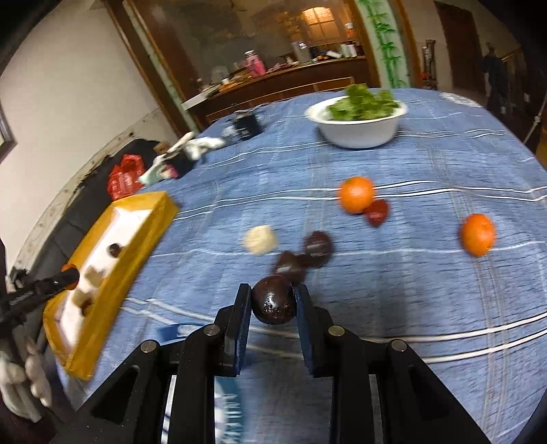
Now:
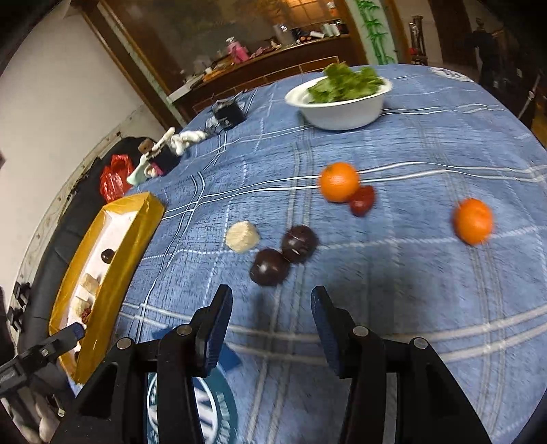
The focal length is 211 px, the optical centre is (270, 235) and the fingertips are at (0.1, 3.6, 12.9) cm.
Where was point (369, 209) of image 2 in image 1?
[382, 221]
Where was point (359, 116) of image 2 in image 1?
[374, 136]
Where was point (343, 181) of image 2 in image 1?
[361, 194]
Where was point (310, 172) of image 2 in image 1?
[327, 185]
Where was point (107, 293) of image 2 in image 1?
[112, 287]
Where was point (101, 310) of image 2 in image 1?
[103, 304]
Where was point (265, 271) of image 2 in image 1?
[282, 273]
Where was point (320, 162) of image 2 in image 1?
[337, 177]
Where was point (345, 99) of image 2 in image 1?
[363, 119]
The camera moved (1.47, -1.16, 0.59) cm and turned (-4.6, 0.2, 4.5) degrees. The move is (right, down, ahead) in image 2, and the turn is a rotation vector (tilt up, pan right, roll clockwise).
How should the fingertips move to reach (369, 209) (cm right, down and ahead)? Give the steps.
Same point in image 1: (382, 221)
Lens distortion: large, but it mostly cancels out here
Corrected for the turn = (382, 221) rotated by (4.6, -0.2, -4.5) degrees = (380, 195)
Disparity in y = 195 − 209 = -14 px
Pixels from centre = 195 − 235 = -40 px
Depth = (focal length × move down − pixels from centre × move ahead) ÷ disparity = (211 × (-1.16) − (-40) × 0.59) ÷ (-14) = (-244.76 − (-23.6)) ÷ (-14) = -221.16 ÷ (-14) = 15.8 cm
Right of the camera ≈ 8.1 cm
Down from the camera ≈ -2.1 cm
Offset = (right, down, depth) − fingertips = (8.1, -2.1, 15.8) − (0.1, 3.6, 12.9) = (8.0, -5.7, 2.9) cm
Between the fingers? no
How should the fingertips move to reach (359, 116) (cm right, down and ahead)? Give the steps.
Same point in image 1: (374, 136)
Lens distortion: too large to triangulate
Depth by eye ≈ 20.3 cm
Right of the camera ≈ 10.5 cm
Down from the camera ≈ -14.0 cm
Offset = (right, down, depth) − fingertips = (10.5, -14.0, 20.3) − (0.1, 3.6, 12.9) = (10.4, -17.6, 7.4) cm
Between the fingers? no
